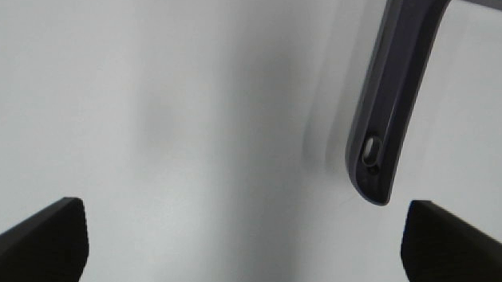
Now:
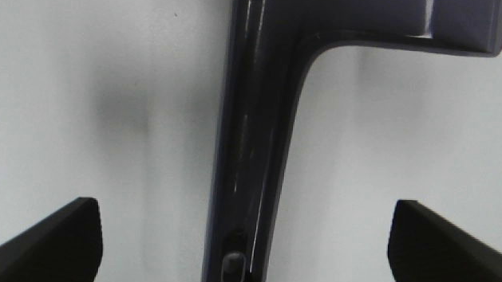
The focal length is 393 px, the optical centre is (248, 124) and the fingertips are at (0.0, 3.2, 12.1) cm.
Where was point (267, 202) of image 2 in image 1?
[402, 107]
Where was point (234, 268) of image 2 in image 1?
[372, 151]
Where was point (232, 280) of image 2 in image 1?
[370, 161]
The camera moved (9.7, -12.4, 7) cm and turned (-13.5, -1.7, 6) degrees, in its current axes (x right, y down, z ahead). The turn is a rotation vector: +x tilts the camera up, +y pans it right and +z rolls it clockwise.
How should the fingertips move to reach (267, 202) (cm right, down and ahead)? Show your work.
In image 1: (402, 107)
Lens distortion: small
Without the rotation = (402, 107) rotated by (13.5, 1.7, -6) degrees = (415, -7)
Parallax in y = -7 - 202 = -209 px
Pixels from centre = -7 - 124 = -131 px
Depth = (focal length * move down - pixels from centre * move ahead) / parallax = (393 * (-12.4) - (-131) * 7) / (-209) = (-4873.2 - (-917)) / (-209) = -3956.2 / (-209) = 18.9 cm
Right of the camera = (x - centre x) * depth / focal length = (267 - 248) * 18.9 / 393 = 0.9 cm
Down from the camera = (y - centre y) * depth / focal length = (202 - 124) * 18.9 / 393 = 3.8 cm
Offset = (right, down, depth) - fingertips = (0.9, 3.8, 18.9) - (0.0, 3.2, 12.1) = (0.9, 0.6, 6.8) cm
Would the fingertips close on that exact spot? no
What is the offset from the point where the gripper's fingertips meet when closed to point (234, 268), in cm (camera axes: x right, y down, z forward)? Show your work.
In image 1: (372, 151)
Lens distortion: small
Without the rotation = (372, 151) rotated by (13.5, 1.7, -6) degrees = (384, 43)
Parallax in y = 43 - 268 = -225 px
Pixels from centre = 43 - 124 = -81 px
Depth = (focal length * move down - pixels from centre * move ahead) / parallax = (393 * (-12.4) - (-81) * 7) / (-225) = (-4873.2 - (-567)) / (-225) = -4306.2 / (-225) = 19.1 cm
Right of the camera = (x - centre x) * depth / focal length = (234 - 248) * 19.1 / 393 = -0.7 cm
Down from the camera = (y - centre y) * depth / focal length = (268 - 124) * 19.1 / 393 = 7.0 cm
Offset = (right, down, depth) - fingertips = (-0.7, 7.0, 19.1) - (0.0, 3.2, 12.1) = (-0.7, 3.8, 7.0) cm
Would the fingertips close on that exact spot? no
